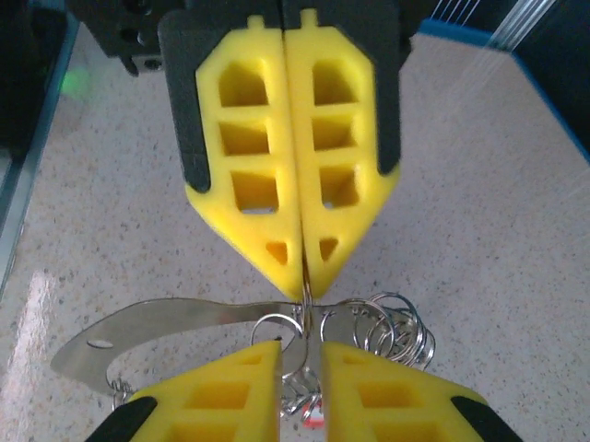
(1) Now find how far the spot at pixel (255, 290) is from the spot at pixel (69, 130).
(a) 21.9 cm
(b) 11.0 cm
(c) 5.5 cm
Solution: a
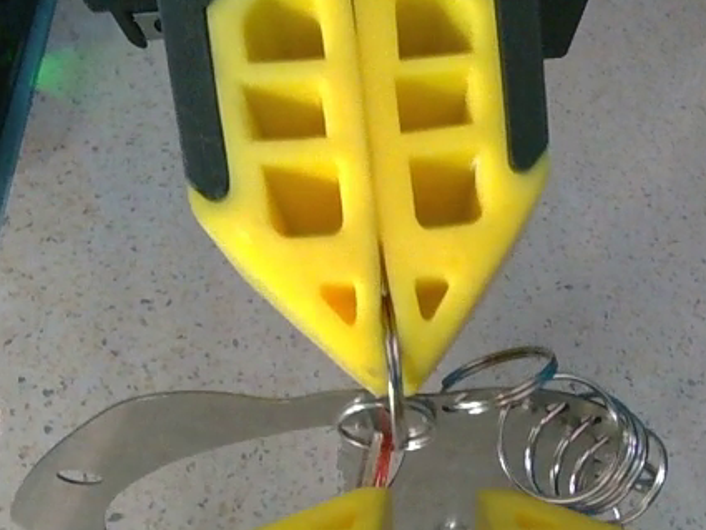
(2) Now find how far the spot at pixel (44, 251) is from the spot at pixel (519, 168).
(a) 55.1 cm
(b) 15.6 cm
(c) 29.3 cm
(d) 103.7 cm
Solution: c
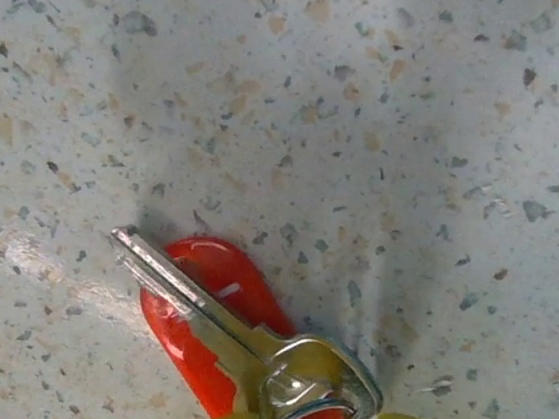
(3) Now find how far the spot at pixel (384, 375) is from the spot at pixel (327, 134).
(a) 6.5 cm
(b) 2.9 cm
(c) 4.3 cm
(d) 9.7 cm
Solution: c
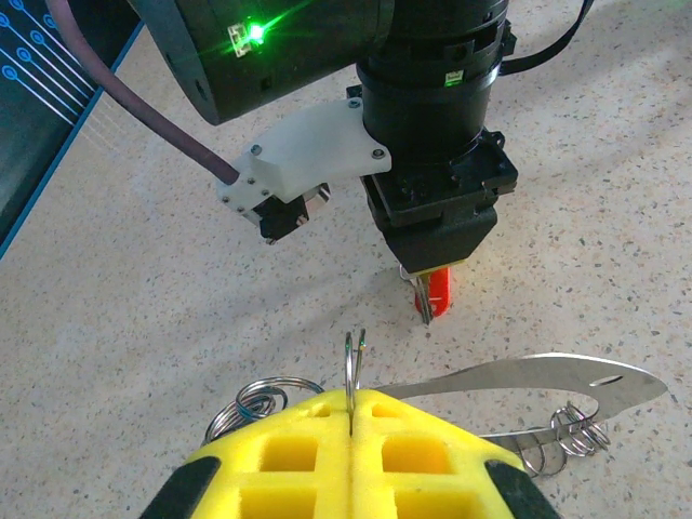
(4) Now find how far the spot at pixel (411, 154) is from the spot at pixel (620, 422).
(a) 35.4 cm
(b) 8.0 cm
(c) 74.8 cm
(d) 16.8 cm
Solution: d
